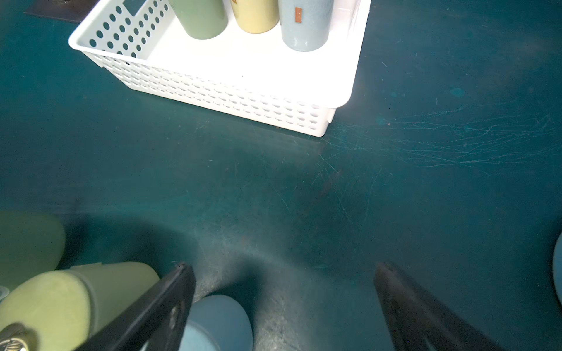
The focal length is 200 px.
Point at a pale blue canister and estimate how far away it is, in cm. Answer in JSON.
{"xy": [305, 16], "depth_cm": 26.5}
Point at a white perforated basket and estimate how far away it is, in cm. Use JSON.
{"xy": [237, 73], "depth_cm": 31.6}
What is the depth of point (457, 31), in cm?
32.5
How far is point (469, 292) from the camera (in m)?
0.210
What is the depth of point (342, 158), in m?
0.263
